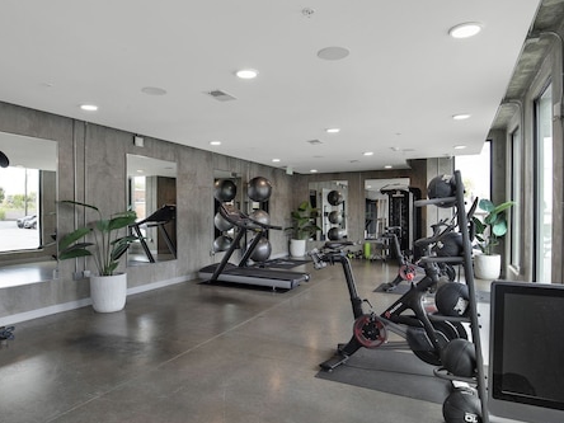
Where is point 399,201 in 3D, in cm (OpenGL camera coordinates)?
(364, 32, -1230)

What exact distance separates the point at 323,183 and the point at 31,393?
37.4 feet

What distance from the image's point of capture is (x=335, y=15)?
113 inches

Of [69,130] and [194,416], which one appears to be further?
[69,130]

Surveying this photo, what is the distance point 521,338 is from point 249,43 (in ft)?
9.42

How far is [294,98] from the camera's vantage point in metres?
4.89

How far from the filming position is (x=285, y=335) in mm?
4597

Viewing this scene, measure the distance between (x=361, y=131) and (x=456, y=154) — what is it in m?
4.30

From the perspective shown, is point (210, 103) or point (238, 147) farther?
point (238, 147)

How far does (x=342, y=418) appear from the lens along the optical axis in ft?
9.14

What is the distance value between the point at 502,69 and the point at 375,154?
18.5 ft

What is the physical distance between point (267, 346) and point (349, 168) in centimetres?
905

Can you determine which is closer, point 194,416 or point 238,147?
point 194,416

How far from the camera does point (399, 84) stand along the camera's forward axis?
14.7ft

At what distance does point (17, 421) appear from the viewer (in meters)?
2.62

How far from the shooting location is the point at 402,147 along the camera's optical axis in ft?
29.0

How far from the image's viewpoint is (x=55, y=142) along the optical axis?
5438 mm

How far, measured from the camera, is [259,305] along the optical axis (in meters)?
6.12

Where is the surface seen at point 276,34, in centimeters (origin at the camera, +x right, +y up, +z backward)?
(-5, 142, -313)

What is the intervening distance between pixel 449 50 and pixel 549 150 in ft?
9.62

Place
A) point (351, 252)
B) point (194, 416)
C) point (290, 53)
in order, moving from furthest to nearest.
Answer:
1. point (351, 252)
2. point (290, 53)
3. point (194, 416)

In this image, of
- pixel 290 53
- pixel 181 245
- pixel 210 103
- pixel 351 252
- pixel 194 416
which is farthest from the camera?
pixel 351 252

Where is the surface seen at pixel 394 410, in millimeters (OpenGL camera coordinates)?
(833, -1491, -2925)
